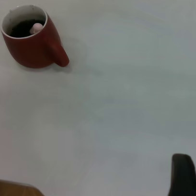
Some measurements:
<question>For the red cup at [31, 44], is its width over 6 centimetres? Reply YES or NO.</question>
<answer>YES</answer>
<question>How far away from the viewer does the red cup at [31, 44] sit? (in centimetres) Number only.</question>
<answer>52.9</answer>
